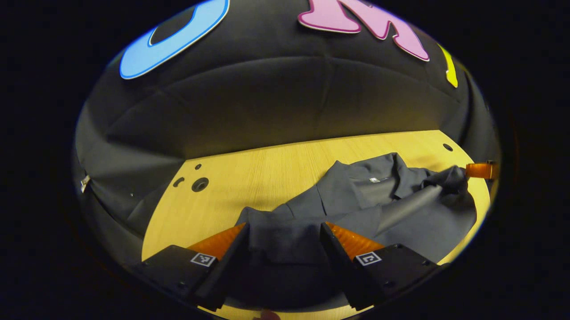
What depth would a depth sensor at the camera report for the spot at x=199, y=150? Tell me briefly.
About 37.6 cm from the camera.
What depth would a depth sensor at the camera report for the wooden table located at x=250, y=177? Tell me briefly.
About 31.6 cm from the camera.
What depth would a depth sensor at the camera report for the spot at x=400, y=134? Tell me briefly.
About 36.2 cm from the camera.
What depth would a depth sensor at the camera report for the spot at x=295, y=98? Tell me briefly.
About 25.9 cm from the camera.
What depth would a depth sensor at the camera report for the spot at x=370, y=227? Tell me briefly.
About 16.5 cm from the camera.
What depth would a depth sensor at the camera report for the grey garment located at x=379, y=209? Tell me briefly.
About 18.4 cm from the camera.
